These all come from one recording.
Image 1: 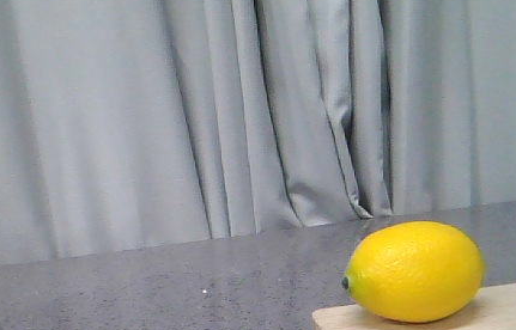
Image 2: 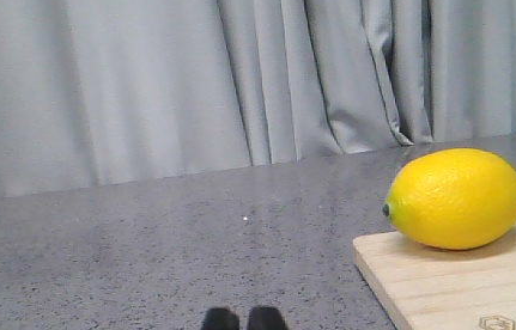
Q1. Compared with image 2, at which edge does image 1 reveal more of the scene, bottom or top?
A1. top

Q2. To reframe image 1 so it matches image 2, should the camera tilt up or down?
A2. down

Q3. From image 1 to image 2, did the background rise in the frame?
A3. yes

